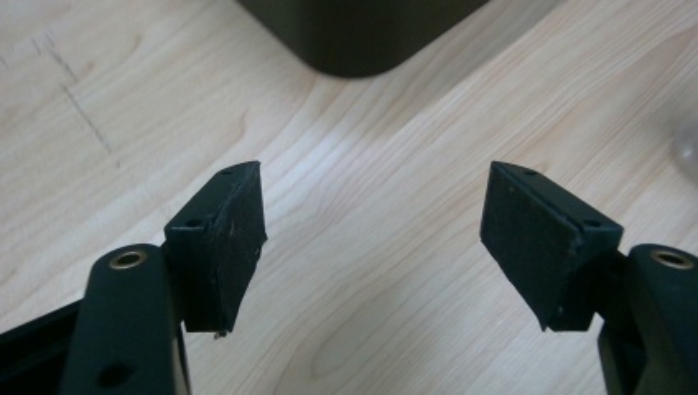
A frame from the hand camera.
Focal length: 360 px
The distance from the camera to the spot at (x=283, y=60) is twenty-two centimetres.
A straight line from the tray at (x=362, y=38) to the spot at (x=381, y=264) would be eleven centimetres long.
The Euclidean distance from the spot at (x=596, y=15) to the spot at (x=440, y=302) measures twenty-one centimetres.
For the spot at (x=596, y=15) versus the tray at (x=362, y=38), the deeper object is the spot at (x=596, y=15).
Of the spot at (x=572, y=257) and the spot at (x=440, y=302), the one nearer the lens is the spot at (x=572, y=257).
Relative to the camera, the spot at (x=549, y=71) sits at a depth of twenty-one centimetres.
The camera is separated from the spot at (x=381, y=264) by seventeen centimetres.
The spot at (x=280, y=257) sits seventeen centimetres from the camera.
